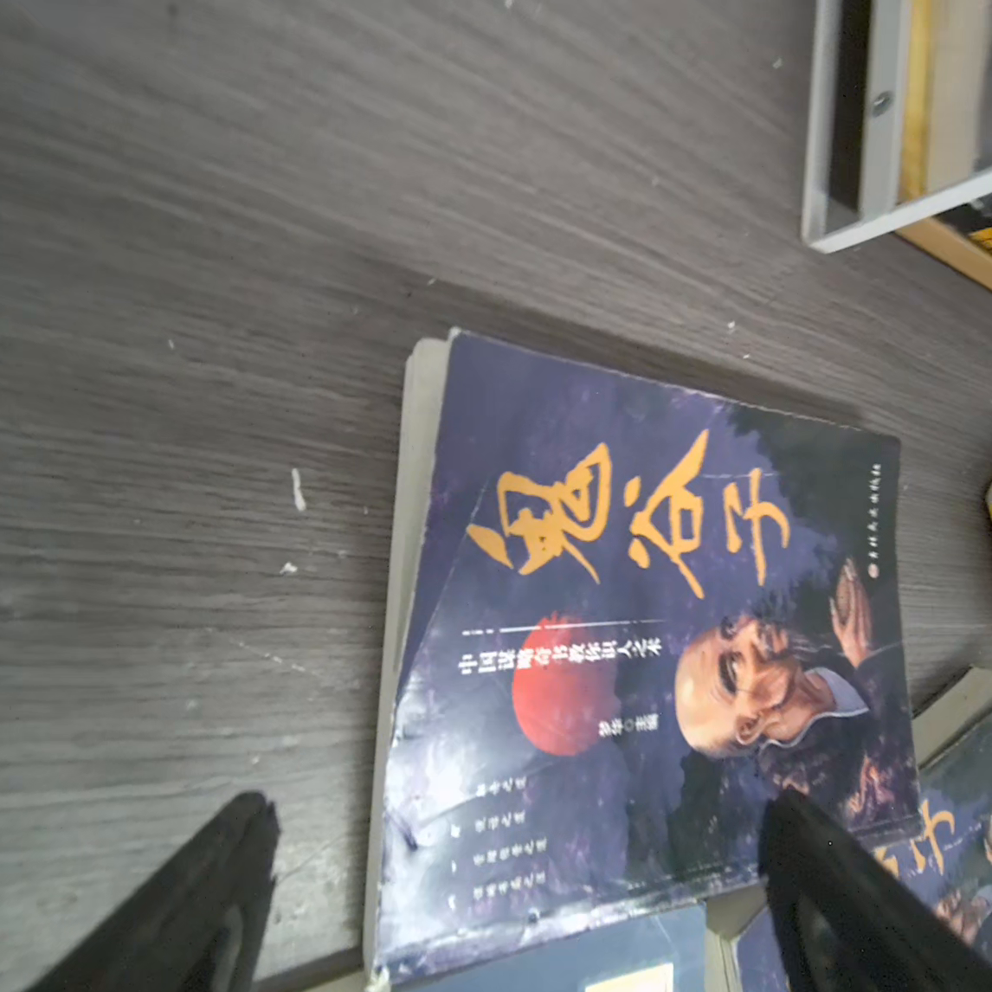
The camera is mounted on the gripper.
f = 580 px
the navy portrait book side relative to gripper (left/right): right
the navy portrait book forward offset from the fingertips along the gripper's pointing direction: 7.8 cm
